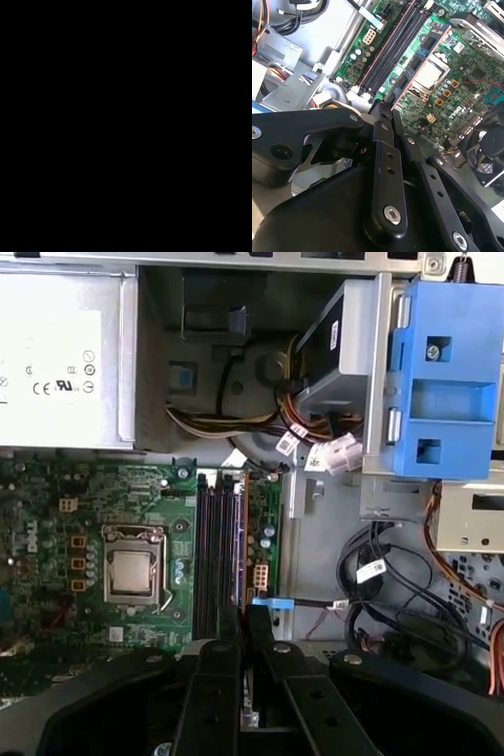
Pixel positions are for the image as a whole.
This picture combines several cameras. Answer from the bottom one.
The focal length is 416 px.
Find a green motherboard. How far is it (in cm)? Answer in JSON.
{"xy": [32, 514], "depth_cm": 34.0}
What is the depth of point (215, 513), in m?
0.332
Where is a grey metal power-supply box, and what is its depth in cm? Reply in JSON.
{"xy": [0, 356], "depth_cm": 18.7}
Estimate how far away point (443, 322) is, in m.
0.174
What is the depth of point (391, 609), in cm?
35.5
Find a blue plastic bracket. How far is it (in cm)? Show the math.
Position in the image: (445, 368)
Edge pixels: (433, 477), (453, 283)
Size in the image = √((453 - 433)² + (477 - 283)²) = 195 px
True size ≈ 8.2 cm
Distance = focal length · true size / size in the image = 416 · 8.2 / 195 = 17.5 cm
